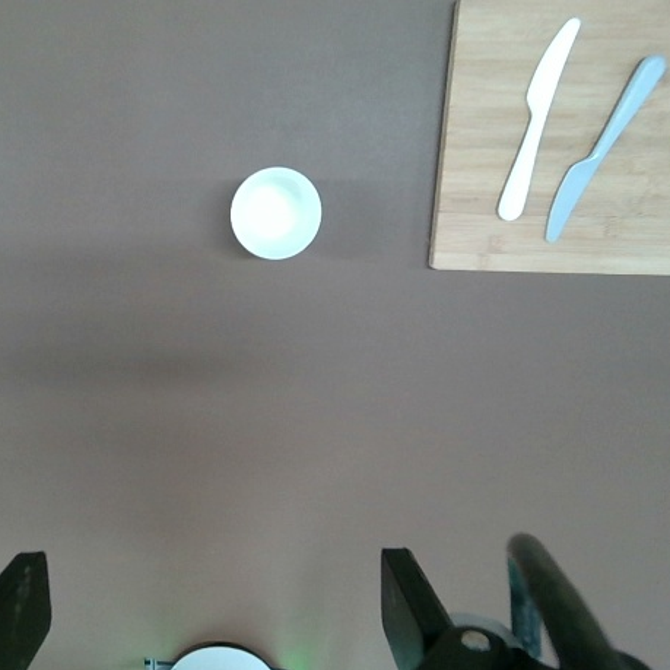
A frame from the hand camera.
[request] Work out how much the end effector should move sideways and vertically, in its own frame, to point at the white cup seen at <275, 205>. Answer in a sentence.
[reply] The in-plane displacement from the gripper axis to the white cup seen at <275, 205> amounts to 3.5 cm right and 15.0 cm up.
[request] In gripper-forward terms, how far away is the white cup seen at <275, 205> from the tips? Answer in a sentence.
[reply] For the fingertips to be even with the white cup seen at <275, 205>, the arm must advance 35.5 cm.
